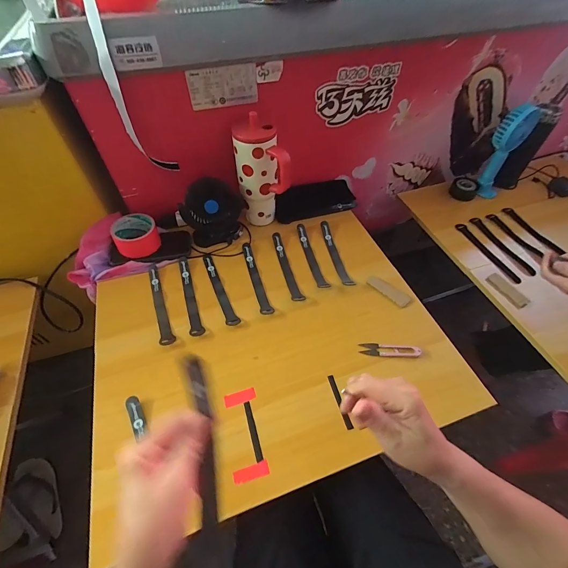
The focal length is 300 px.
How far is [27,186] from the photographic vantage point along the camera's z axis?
760mm

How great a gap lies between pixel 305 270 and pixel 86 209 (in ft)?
2.18

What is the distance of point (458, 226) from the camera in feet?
2.53

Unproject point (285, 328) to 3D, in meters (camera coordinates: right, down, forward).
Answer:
(0.003, 0.081, 0.551)

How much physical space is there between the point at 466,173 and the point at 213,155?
2.467ft

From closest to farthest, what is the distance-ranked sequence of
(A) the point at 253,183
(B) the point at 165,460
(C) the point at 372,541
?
(B) the point at 165,460 < (C) the point at 372,541 < (A) the point at 253,183

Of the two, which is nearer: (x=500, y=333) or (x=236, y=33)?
(x=236, y=33)

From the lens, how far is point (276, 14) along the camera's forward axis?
1.718 feet

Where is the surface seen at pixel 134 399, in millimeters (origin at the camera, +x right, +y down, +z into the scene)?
(-231, 179, 470)

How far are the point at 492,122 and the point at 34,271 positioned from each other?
128.8 centimetres

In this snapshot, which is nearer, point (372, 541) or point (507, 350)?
point (372, 541)

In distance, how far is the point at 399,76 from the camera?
0.63 m

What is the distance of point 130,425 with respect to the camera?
1.479 ft

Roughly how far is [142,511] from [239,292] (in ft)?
1.34

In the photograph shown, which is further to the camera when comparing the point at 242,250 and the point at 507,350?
the point at 507,350

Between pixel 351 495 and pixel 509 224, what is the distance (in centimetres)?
76.6

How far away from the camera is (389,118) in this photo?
2.290ft

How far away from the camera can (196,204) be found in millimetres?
628

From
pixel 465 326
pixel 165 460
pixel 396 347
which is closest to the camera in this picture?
pixel 165 460

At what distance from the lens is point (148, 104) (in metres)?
0.53

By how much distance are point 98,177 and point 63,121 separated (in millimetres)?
116

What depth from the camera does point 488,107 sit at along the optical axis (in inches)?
28.89

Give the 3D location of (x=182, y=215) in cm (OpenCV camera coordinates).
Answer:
(-21.1, -14.3, 63.4)
